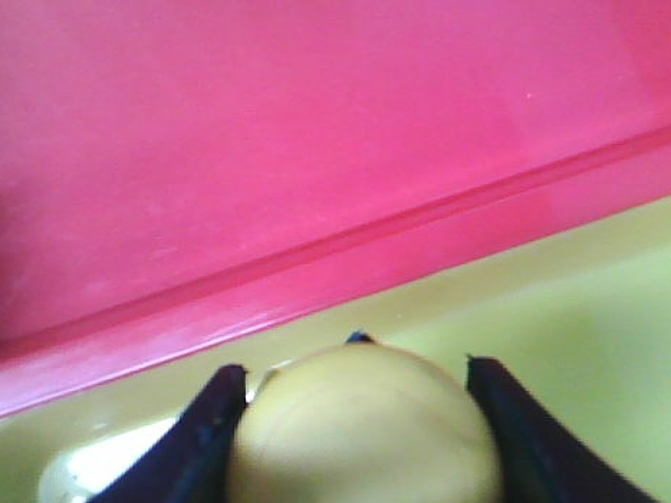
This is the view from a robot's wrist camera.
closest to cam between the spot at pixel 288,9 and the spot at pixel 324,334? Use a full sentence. Measured from the camera, the closer of the spot at pixel 288,9 and the spot at pixel 324,334 is the spot at pixel 324,334.
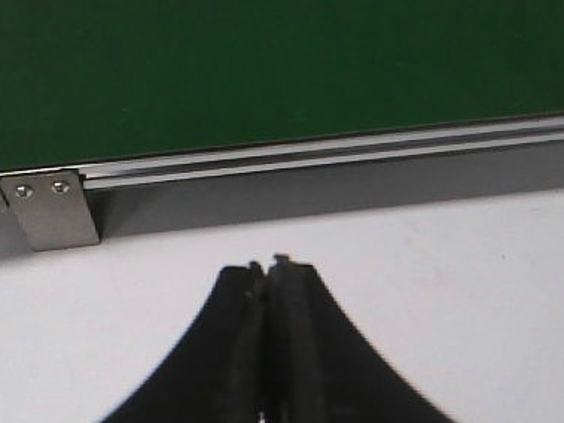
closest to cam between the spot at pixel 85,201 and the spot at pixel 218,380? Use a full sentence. Measured from the camera, the closer of the spot at pixel 85,201 and the spot at pixel 218,380 is the spot at pixel 218,380.
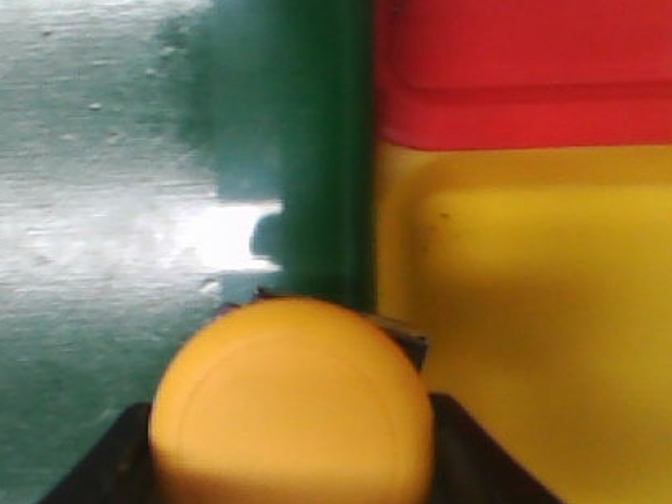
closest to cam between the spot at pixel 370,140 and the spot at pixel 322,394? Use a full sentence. Measured from the camera, the closer of the spot at pixel 370,140 and the spot at pixel 322,394 is the spot at pixel 322,394.
